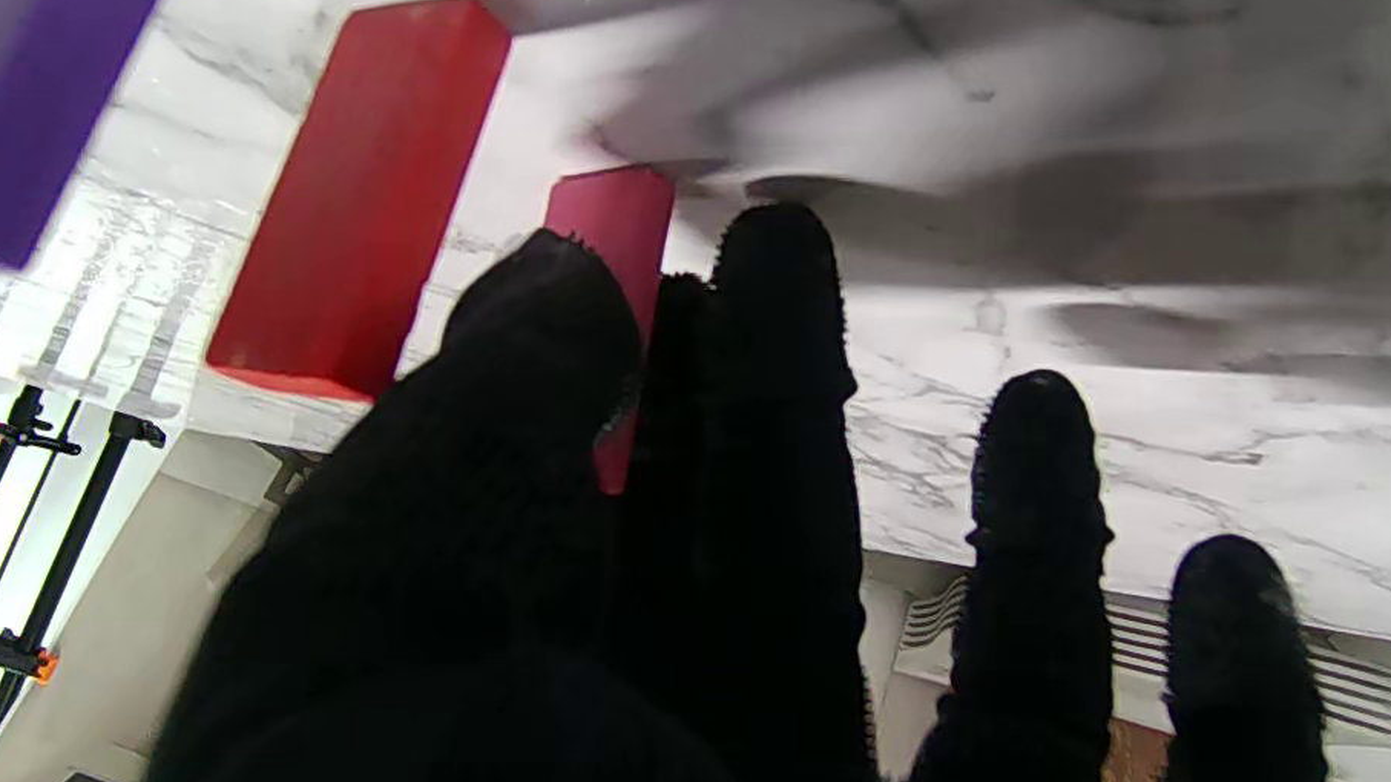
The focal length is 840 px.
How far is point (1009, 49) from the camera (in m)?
0.077
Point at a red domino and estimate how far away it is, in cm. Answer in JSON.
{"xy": [319, 312], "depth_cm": 7.7}
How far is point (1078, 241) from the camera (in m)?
0.106
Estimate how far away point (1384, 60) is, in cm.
6.8
